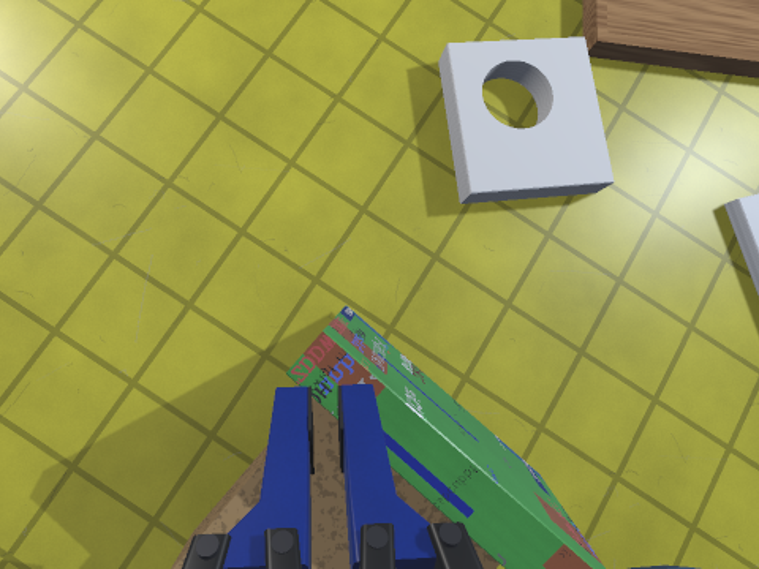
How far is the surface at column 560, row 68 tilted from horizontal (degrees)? 0 degrees
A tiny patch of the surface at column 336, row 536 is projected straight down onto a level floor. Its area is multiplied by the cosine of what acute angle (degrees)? 0 degrees
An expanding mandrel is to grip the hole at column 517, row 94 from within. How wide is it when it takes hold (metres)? 0.038 m
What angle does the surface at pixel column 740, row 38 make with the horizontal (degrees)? 0 degrees
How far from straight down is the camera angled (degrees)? 14 degrees
